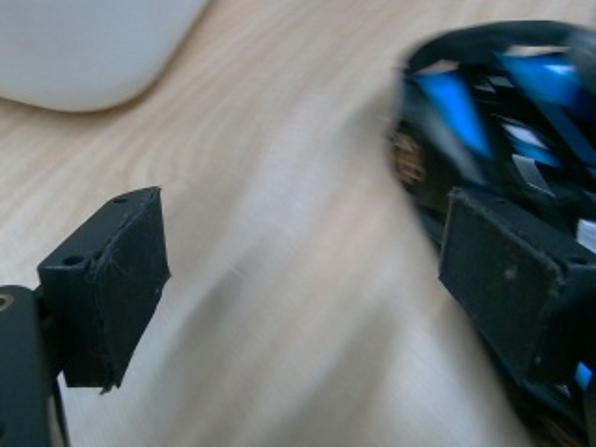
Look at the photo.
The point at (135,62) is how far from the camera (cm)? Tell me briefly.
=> 13.2 cm.
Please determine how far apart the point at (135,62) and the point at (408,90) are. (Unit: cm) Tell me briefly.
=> ~8.9 cm
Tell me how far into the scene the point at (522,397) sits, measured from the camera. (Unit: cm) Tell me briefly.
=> 10.5 cm.
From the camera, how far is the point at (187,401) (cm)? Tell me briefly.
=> Somewhere near 10.4 cm.
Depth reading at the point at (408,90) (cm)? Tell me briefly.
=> 11.9 cm or so.
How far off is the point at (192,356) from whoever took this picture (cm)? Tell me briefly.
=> Roughly 10.9 cm.
